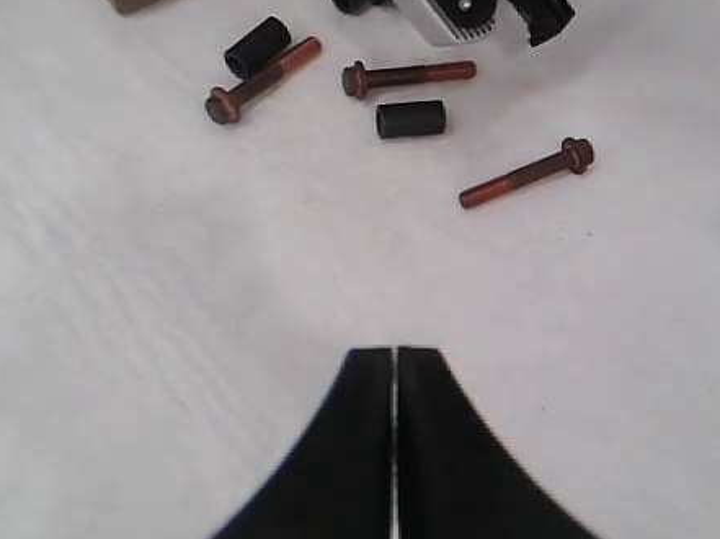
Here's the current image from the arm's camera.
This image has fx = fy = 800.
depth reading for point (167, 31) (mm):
428
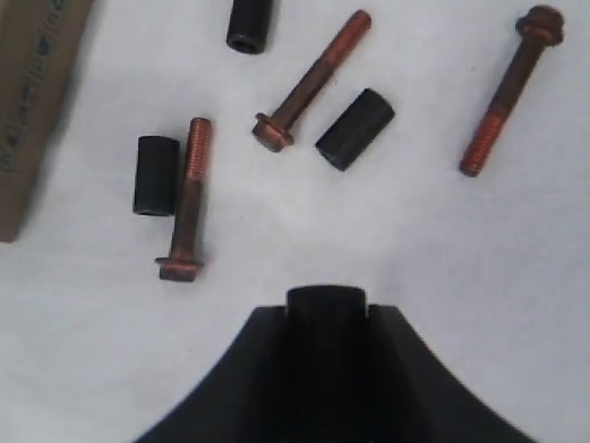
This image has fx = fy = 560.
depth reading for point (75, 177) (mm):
268
